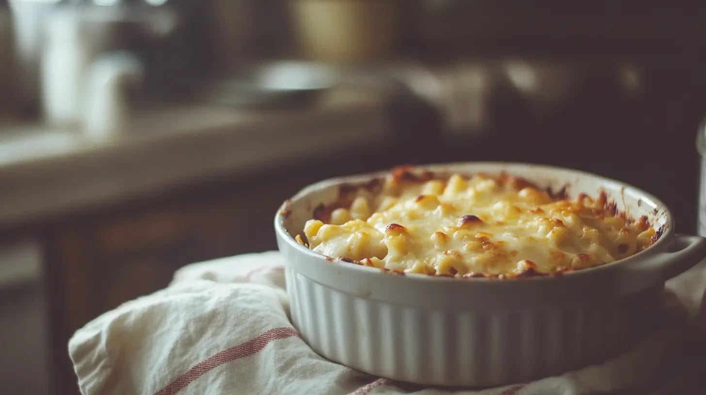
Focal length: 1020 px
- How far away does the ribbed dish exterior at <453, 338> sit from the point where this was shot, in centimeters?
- 53.5 cm
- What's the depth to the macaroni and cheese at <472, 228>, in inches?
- 23.5 in
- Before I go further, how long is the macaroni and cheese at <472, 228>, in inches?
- 8.1 in
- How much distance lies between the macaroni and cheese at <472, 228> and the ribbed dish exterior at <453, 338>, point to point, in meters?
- 0.085 m
